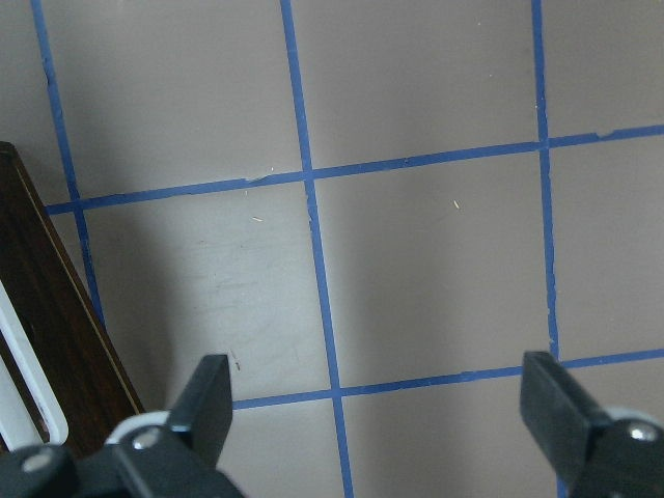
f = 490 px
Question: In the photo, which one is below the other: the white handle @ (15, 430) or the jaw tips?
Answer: the white handle @ (15, 430)

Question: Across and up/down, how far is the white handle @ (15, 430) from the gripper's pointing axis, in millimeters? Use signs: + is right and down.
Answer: -240, 122

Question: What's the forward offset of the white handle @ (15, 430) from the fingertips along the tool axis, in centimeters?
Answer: 14.8

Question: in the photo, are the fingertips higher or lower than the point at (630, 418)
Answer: higher

